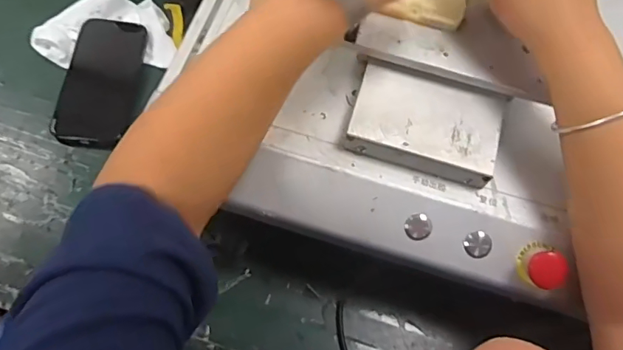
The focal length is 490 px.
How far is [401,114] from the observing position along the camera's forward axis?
0.399 meters

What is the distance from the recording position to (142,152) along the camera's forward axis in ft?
1.036

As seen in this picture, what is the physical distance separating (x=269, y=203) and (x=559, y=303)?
0.809 feet

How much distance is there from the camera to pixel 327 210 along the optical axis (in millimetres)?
414

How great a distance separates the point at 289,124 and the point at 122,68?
0.280 metres

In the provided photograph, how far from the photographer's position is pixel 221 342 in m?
0.476

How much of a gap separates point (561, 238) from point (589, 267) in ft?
0.112

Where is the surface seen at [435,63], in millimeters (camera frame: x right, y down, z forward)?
(103, -92, 406)

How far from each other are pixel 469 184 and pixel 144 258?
25.8cm

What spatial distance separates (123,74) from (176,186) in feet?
1.037

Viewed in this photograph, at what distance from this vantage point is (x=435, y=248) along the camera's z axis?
1.334 feet

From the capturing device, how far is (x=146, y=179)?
0.317 meters

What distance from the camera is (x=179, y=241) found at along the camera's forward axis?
1.013 feet

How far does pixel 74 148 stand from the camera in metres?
0.550

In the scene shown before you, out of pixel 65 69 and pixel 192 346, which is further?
pixel 65 69

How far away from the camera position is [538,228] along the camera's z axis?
1.301 ft

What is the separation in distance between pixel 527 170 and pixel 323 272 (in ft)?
0.725

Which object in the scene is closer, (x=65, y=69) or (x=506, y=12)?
(x=506, y=12)

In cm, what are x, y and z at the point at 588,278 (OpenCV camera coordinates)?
(20.6, 7.6, 36.5)

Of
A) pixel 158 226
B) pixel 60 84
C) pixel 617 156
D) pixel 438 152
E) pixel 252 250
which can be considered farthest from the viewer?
pixel 60 84

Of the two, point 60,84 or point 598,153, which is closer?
point 598,153

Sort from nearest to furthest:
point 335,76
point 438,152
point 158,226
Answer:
point 158,226, point 438,152, point 335,76

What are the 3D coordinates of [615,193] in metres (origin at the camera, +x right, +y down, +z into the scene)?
(0.213, 0.013, 0.343)
